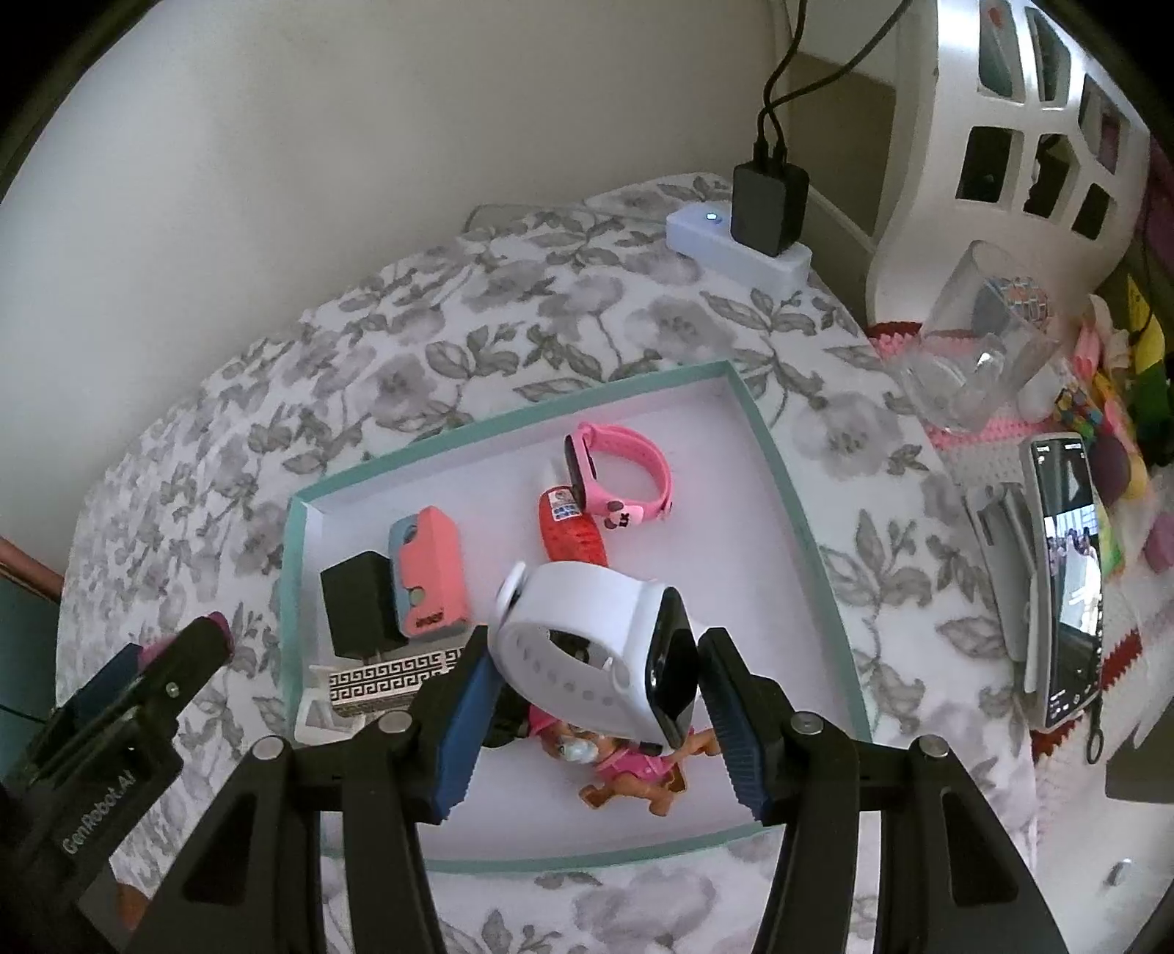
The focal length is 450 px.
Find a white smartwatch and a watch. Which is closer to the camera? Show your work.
White smartwatch: at (633, 690), depth ≈ 8.7 cm
Watch: at (609, 439), depth ≈ 24.1 cm
Comparison: 8.7 < 24.1
Closer to the camera: white smartwatch
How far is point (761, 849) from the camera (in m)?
0.16
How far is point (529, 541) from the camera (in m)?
0.24
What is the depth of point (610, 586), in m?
0.10
